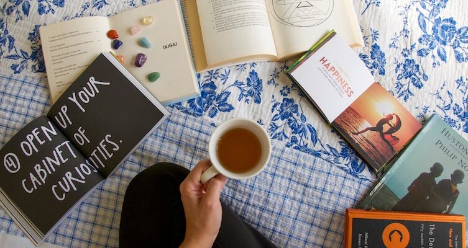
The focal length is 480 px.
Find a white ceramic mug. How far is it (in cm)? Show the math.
Pixel: (214, 154)
Opposite edges: (201, 175), (264, 129)
Size in pixels = sqrt((264 - 201)^2 + (175 - 129)^2) = 78 px
Actual size: about 11.3 cm
Depth = focal length * actual size / size in pixels = 480 * 11.3 / 78 = 69.5 cm
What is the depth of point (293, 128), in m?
0.84
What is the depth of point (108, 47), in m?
0.85
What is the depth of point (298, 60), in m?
0.84
